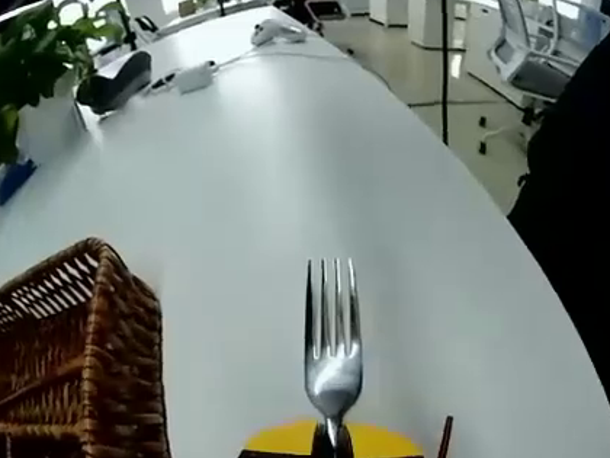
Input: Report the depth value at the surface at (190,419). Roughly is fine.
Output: approximately 0.12 m
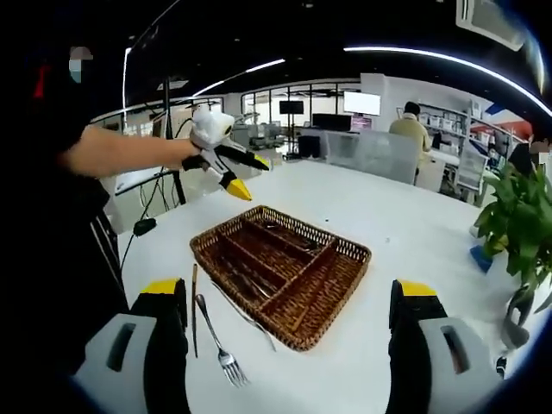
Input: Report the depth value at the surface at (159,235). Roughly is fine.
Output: approximately 0.48 m
